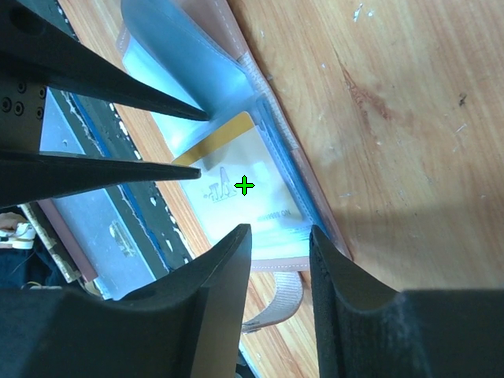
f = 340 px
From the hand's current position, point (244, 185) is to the left.
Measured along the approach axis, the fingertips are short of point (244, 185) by 0.025m.
